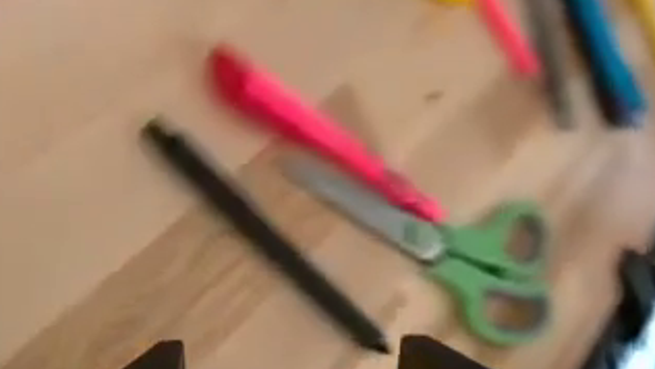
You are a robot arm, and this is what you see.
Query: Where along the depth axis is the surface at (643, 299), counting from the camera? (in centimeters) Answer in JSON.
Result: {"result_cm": 46.8}
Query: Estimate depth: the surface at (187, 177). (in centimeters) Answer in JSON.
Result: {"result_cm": 22.6}
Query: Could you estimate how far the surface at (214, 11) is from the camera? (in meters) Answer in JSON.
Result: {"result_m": 0.243}
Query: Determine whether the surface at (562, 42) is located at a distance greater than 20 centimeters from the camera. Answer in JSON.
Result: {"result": true}
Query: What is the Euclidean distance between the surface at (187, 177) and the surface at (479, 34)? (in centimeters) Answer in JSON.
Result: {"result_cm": 19.5}
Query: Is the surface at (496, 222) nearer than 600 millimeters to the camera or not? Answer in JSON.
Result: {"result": true}
